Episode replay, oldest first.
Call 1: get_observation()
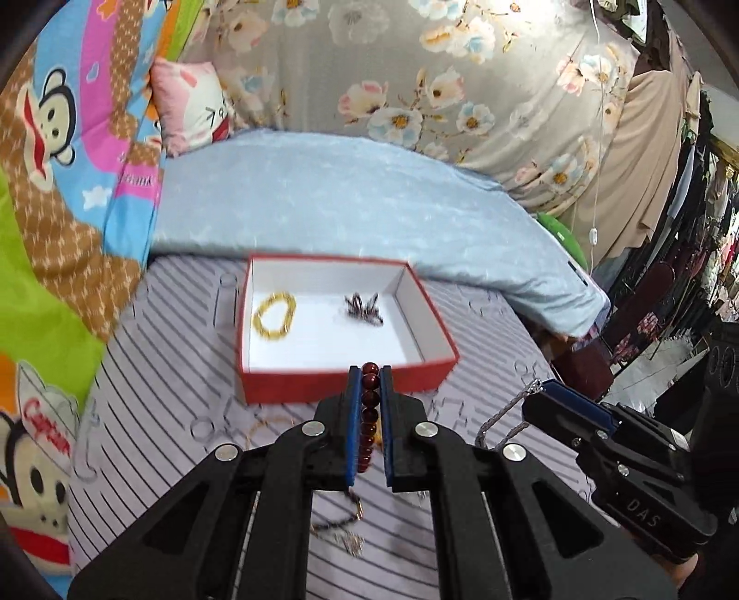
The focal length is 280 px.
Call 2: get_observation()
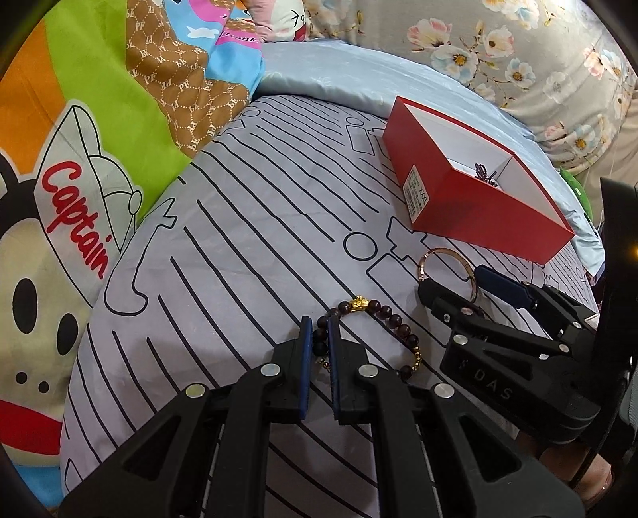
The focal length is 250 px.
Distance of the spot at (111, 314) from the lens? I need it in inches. Maybe 4.1 inches.
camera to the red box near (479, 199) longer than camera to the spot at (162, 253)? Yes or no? yes
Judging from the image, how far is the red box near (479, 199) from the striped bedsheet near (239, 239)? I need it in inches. My estimate is 7.1 inches.
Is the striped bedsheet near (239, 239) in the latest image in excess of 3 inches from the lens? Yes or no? yes
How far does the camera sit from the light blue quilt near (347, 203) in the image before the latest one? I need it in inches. Roughly 23.5 inches.
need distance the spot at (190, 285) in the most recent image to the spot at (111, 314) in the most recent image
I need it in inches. Roughly 2.2 inches.
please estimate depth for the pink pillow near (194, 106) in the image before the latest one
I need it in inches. About 23.5 inches from the camera.
